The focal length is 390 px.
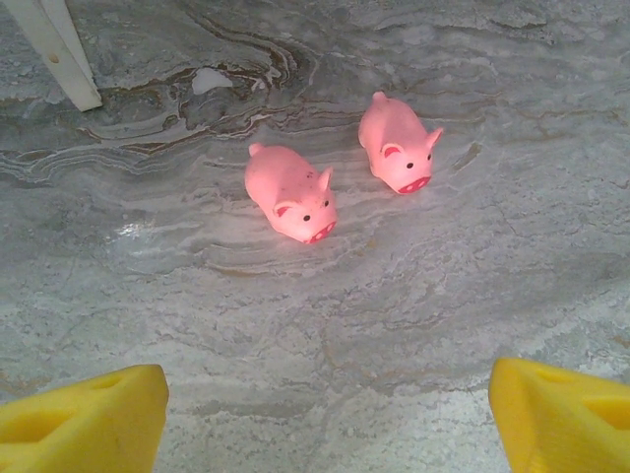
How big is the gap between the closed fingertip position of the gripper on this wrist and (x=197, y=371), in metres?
0.085

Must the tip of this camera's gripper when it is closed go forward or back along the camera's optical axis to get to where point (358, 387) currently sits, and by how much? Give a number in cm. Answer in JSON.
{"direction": "forward", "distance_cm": 6.7}

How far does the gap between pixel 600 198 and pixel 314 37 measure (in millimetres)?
187

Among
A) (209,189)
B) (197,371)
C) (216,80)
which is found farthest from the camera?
(216,80)

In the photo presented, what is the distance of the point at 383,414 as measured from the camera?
0.516ft

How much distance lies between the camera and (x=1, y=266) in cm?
16.6

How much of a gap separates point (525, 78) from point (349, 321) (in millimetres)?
189

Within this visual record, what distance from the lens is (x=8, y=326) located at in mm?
157

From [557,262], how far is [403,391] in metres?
0.103

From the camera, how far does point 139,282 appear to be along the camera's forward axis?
0.553 ft

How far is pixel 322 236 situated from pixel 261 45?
0.129 meters

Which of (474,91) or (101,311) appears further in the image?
(474,91)

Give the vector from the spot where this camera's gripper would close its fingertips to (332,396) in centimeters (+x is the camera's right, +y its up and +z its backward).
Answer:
(0.4, -3.0, -6.5)

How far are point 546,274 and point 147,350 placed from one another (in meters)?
0.187

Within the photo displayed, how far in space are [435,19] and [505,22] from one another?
49 mm

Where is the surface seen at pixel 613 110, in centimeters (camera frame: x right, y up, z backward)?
(18.0, 7.7, -23.3)

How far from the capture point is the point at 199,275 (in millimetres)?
172

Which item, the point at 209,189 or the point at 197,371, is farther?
the point at 209,189

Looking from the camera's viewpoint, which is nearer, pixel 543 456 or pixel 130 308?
pixel 543 456

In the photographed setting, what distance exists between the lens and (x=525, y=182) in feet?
0.680

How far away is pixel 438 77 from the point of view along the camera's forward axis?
0.231 meters

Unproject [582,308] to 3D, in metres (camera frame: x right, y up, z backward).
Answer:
(0.125, -0.034, -0.182)

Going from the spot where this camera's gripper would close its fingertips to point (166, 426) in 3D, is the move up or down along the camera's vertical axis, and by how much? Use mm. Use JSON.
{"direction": "down", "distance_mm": 38}

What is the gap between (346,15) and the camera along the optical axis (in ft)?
0.800

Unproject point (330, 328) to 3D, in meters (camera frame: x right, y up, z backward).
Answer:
(0.005, -0.040, -0.168)

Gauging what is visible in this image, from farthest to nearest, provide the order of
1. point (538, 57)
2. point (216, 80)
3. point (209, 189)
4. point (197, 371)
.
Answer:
point (538, 57) > point (216, 80) > point (209, 189) > point (197, 371)

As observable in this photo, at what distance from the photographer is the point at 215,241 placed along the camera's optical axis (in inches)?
7.04
